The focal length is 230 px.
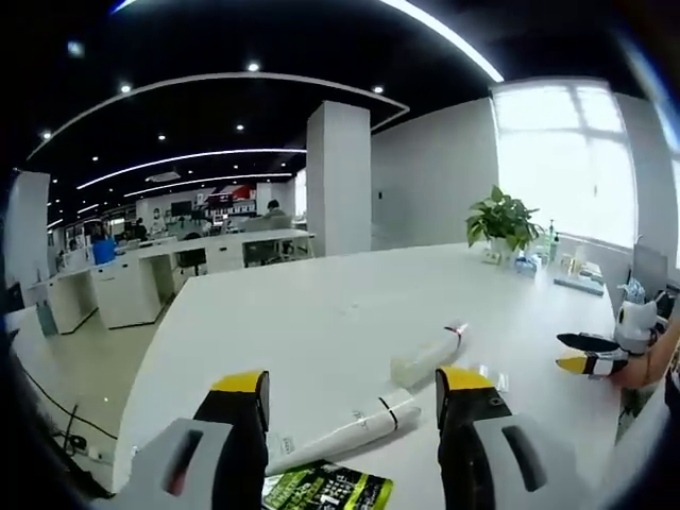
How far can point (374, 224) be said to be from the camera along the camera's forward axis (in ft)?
12.424

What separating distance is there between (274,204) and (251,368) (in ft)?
13.841

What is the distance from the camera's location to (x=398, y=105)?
7.982 feet

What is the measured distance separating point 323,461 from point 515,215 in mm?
1124

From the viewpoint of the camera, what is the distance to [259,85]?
1.958 m

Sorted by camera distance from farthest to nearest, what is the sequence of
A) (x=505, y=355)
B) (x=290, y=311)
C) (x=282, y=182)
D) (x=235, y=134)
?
(x=282, y=182) → (x=235, y=134) → (x=290, y=311) → (x=505, y=355)

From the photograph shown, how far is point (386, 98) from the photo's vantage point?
7.443 ft

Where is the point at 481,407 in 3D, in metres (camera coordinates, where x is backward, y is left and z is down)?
(-0.064, -0.052, 0.054)

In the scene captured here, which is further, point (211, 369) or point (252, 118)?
point (252, 118)

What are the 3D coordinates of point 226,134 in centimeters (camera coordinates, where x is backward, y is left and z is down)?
(-311.3, 225.6, -246.6)

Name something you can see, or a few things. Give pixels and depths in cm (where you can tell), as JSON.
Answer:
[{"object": "potted plant", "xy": [502, 221], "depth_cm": 84.7}, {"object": "pillar", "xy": [338, 175], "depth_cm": 260.3}, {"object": "white table", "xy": [319, 319], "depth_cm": 47.0}, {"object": "red cap", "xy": [461, 330], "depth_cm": 32.9}, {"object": "black band", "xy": [389, 412]}]

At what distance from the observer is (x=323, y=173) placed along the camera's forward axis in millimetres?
2536

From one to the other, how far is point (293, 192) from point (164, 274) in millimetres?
3553

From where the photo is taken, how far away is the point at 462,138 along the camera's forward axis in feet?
6.961

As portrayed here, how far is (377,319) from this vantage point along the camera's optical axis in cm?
46.5

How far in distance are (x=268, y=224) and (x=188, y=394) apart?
3.488m

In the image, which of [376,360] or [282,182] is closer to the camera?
[376,360]

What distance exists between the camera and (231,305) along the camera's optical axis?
53.1 centimetres
